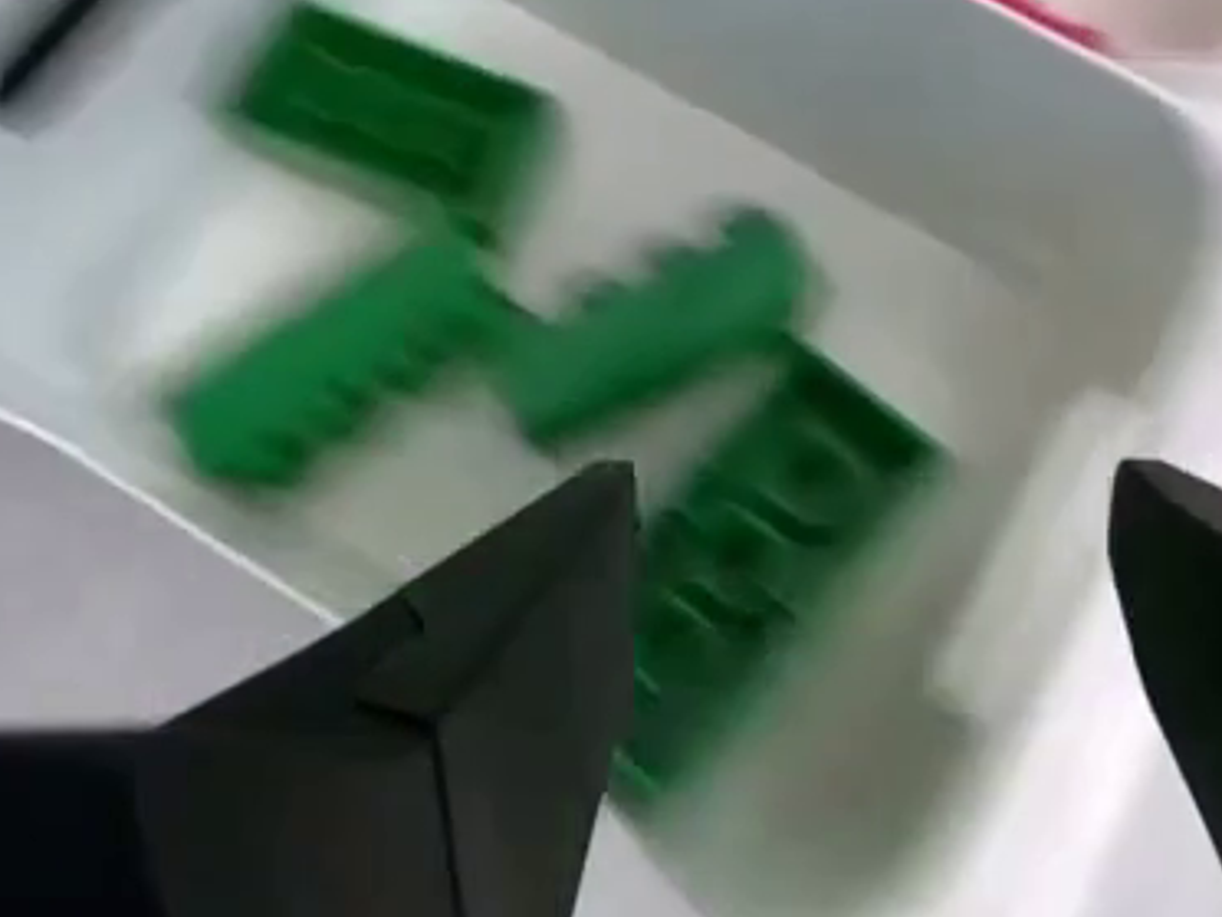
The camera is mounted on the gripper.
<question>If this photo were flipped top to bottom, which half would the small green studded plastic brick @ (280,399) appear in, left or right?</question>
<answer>left</answer>
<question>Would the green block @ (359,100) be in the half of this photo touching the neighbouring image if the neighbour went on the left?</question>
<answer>yes</answer>
